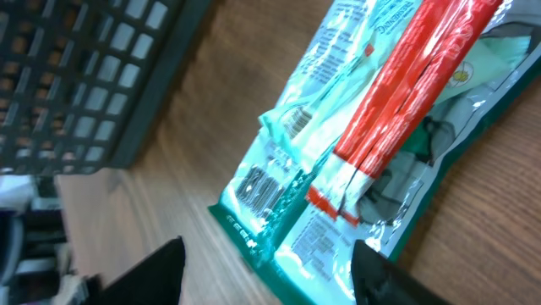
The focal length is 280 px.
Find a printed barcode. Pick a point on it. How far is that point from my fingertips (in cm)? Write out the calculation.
Where the fingertips would meet: at (267, 253), depth ≈ 9.5 cm
Printed barcode: at (259, 191), depth ≈ 21.1 cm
Forward = object depth - fingertip depth = 21.1 - 9.5 = 11.6 cm
Right of the fingertips ≈ -0.6 cm
Down from the fingertips ≈ -0.5 cm
Straight-line distance = √(forward² + right² + down²) = √(11.6² + (-0.6)² + (-0.5)²) = 11.6 cm
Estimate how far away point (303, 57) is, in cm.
20.9
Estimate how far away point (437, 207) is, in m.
0.152
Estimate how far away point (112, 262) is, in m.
0.364
